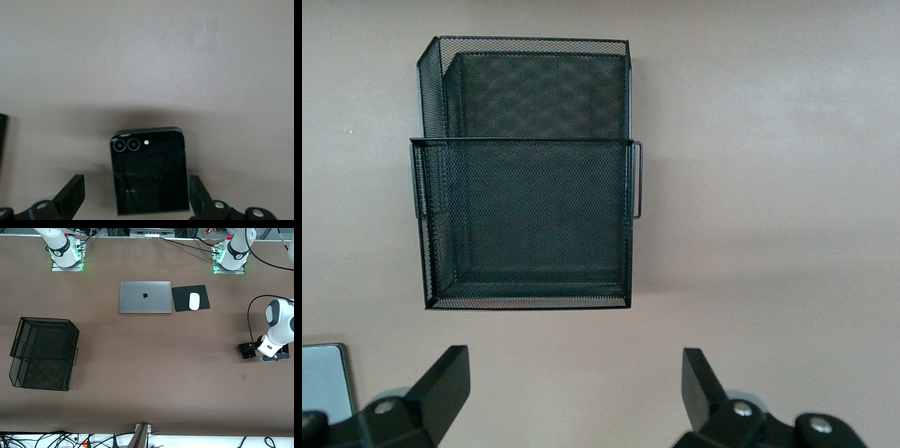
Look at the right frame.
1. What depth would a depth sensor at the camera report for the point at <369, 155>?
541 mm
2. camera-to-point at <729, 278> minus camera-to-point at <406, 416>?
492 mm
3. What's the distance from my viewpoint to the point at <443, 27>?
518 mm
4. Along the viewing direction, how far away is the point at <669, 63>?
538 mm
